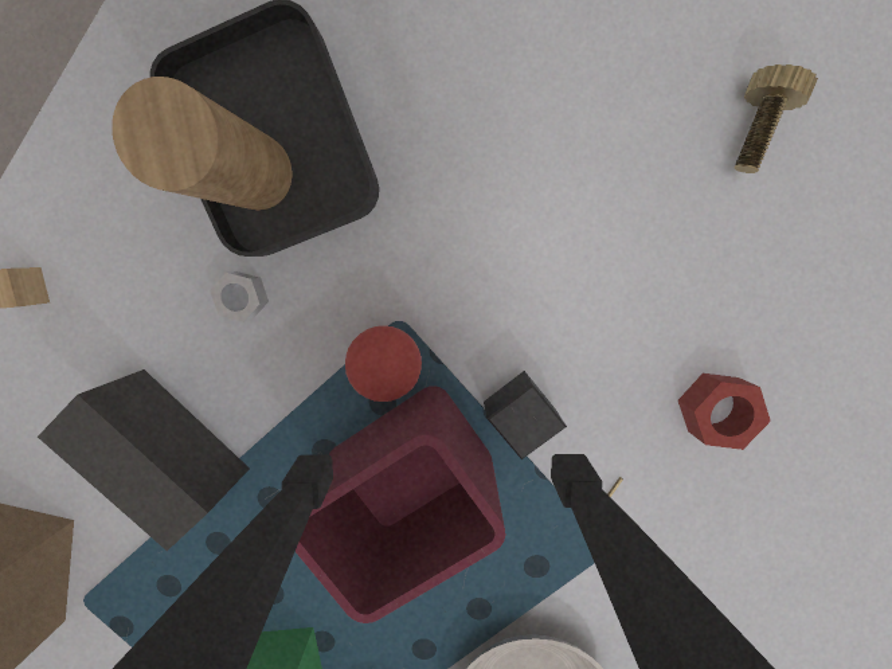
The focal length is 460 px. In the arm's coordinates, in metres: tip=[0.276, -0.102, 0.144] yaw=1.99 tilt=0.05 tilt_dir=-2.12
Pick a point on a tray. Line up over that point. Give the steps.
Tray: pixel (292, 109)
Spot straight below the gripper: (448, 360)
Gap right in the image ≈ -0.087 m
Gap up in the image ≈ 0.143 m
Image right, in the arm's axes = (cos(yaw), sin(yaw)) = (cos(1.99), sin(1.99)) = (-0.407, 0.913)
Image up, in the arm's axes = (-sin(yaw), cos(yaw)) = (-0.913, -0.407)
Move = gap right · image right + gap up · image up = -0.087 · (-0.407, 0.913) + 0.143 · (-0.913, -0.407) = (-0.095, -0.138) m
Goal = tip + move = (0.276, -0.102) + (-0.095, -0.138) = (0.181, -0.240) m
Distance to move = √((-0.095)² + (-0.138)²) = 0.168 m
Already lined up (within 0.02 m)? 0.168 ≥ 0.02, so no
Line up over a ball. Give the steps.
Ball: pixel (383, 363)
Spot straight below the gripper: (448, 360)
Gap right in the image ≈ -0.033 m
Gap up in the image ≈ 0.008 m
Image right, in the arm's axes = (cos(yaw), sin(yaw)) = (cos(1.99), sin(1.99)) = (-0.407, 0.913)
Image up, in the arm's axes = (-sin(yaw), cos(yaw)) = (-0.913, -0.407)
Move = gap right · image right + gap up · image up = -0.033 · (-0.407, 0.913) + 0.008 · (-0.913, -0.407) = (0.006, -0.033) m
Goal = tip + move = (0.276, -0.102) + (0.006, -0.033) = (0.282, -0.135) m
Distance to move = √(0.006² + (-0.033)²) = 0.034 m
Already lined up (within 0.02 m)? 0.034 ≥ 0.02, so no
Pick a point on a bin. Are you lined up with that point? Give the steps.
Bin: pixel (403, 508)
Spot straight below the gripper: (448, 360)
Gap right in the image ≈ -0.029 m
Gap up in the image ≈ -0.098 m
Image right, in the arm's axes = (cos(yaw), sin(yaw)) = (cos(1.99), sin(1.99)) = (-0.407, 0.913)
Image up, in the arm's axes = (-sin(yaw), cos(yaw)) = (-0.913, -0.407)
Move = gap right · image right + gap up · image up = -0.029 · (-0.407, 0.913) + (-0.098) · (-0.913, -0.407) = (0.101, 0.013) m
Goal = tip + move = (0.276, -0.102) + (0.101, 0.013) = (0.377, -0.089) m
Distance to move = √(0.101² + 0.013²) = 0.102 m
Lined up (within 0.02 m)? 0.102 ≥ 0.02, so no
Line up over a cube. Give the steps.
Cube: pixel (523, 415)
Spot straight below the gripper: (448, 360)
Gap right in the image ≈ 0.042 m
Gap up in the image ≈ -0.024 m
Image right, in the arm's axes = (cos(yaw), sin(yaw)) = (cos(1.99), sin(1.99)) = (-0.407, 0.913)
Image up, in the arm's axes = (-sin(yaw), cos(yaw)) = (-0.913, -0.407)
Move = gap right · image right + gap up · image up = 0.042 · (-0.407, 0.913) + (-0.024) · (-0.913, -0.407) = (0.005, 0.048) m
Goal = tip + move = (0.276, -0.102) + (0.005, 0.048) = (0.281, -0.054) m
Distance to move = √(0.005² + 0.048²) = 0.048 m
Already lined up (within 0.02 m)? 0.048 ≥ 0.02, so no
